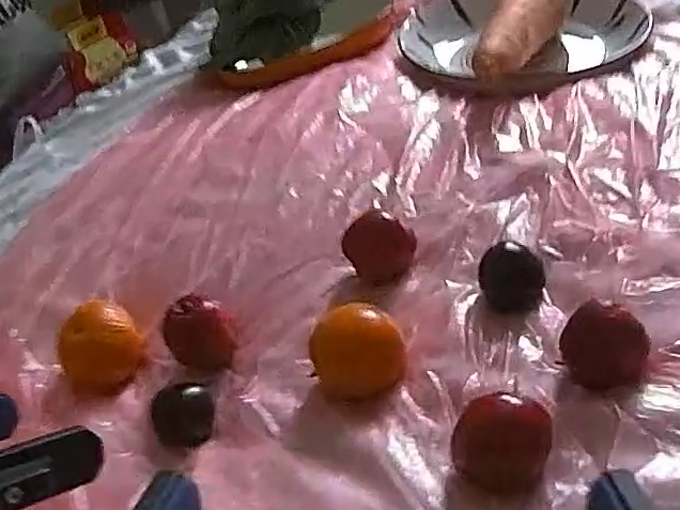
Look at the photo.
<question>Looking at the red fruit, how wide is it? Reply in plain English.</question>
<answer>The red fruit has a width of 33 millimetres.</answer>
